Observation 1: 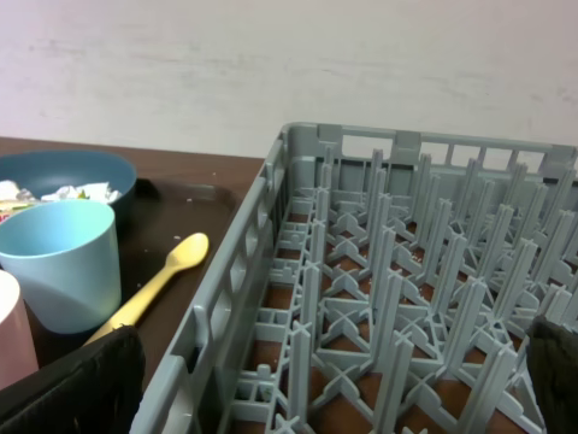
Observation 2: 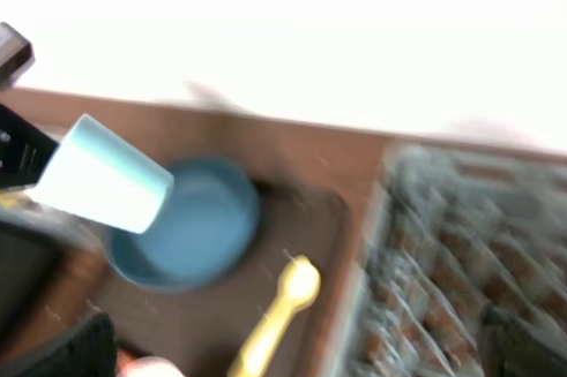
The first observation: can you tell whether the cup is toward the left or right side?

left

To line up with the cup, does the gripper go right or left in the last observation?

left

